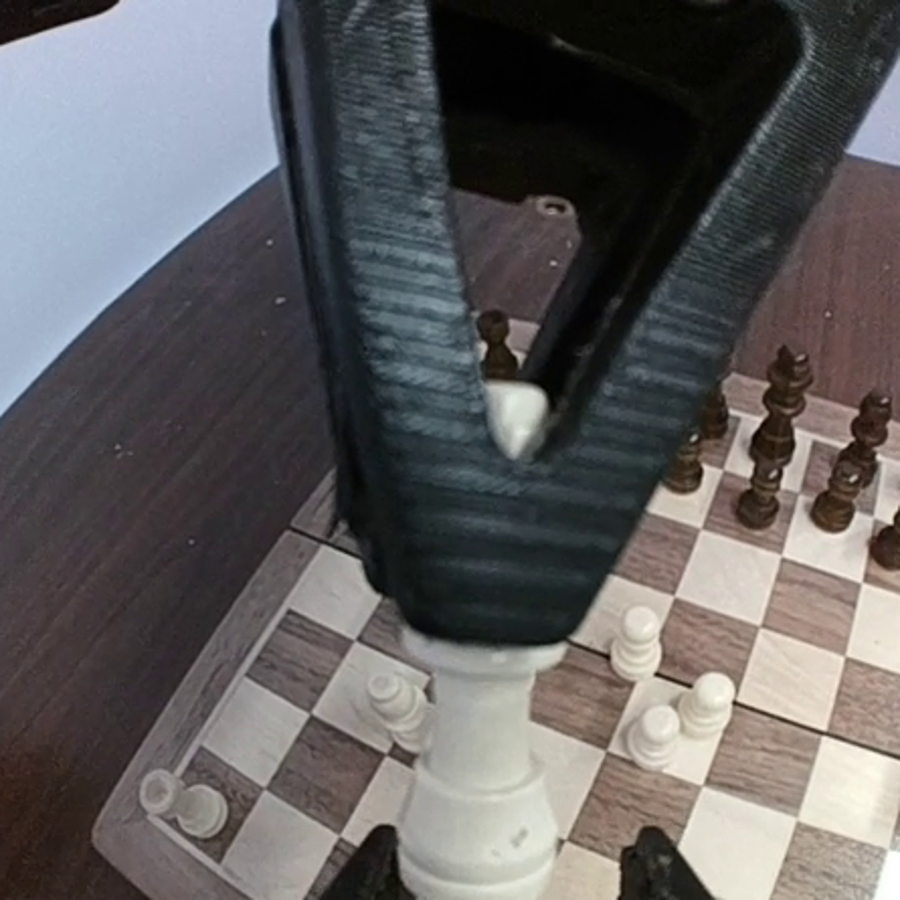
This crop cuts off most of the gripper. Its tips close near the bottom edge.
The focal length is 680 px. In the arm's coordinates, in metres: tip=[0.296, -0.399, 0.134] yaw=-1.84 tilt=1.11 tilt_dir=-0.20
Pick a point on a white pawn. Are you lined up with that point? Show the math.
White pawn: pixel (197, 807)
Going straight down, the gripper lands at: (517, 858)
Offset right in the image ≈ -0.110 m
Offset up in the image ≈ 0.023 m
Image right, in the arm's axes = (cos(yaw), sin(yaw)) = (cos(-1.84), sin(-1.84)) = (-0.266, -0.964)
Image up, in the arm's axes = (-sin(yaw), cos(yaw)) = (0.964, -0.266)
Move = offset right × image right + offset up × image up = -0.110 × (-0.266, -0.964) + 0.023 × (0.964, -0.266) = (0.051, 0.100) m
Goal = tip + move = (0.296, -0.399) + (0.051, 0.100) = (0.347, -0.299) m
Distance to move = √(0.051² + 0.100²) = 0.112 m
Lined up (within 0.02 m)? 0.112 ≥ 0.02, so no
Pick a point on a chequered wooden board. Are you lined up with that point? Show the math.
Chequered wooden board: pixel (880, 678)
Going straight down, the gripper lands at: (517, 858)
Offset right in the image ≈ 0.106 m
Offset up in the image ≈ 0.062 m
Image right, in the arm's axes = (cos(yaw), sin(yaw)) = (cos(-1.84), sin(-1.84)) = (-0.266, -0.964)
Image up, in the arm's axes = (-sin(yaw), cos(yaw)) = (0.964, -0.266)
Move = offset right × image right + offset up × image up = 0.106 × (-0.266, -0.964) + 0.062 × (0.964, -0.266) = (0.032, -0.119) m
Goal = tip + move = (0.296, -0.399) + (0.032, -0.119) = (0.328, -0.518) m
Distance to move = √(0.032² + (-0.119)²) = 0.123 m
Lined up (within 0.02 m)? 0.123 ≥ 0.02, so no
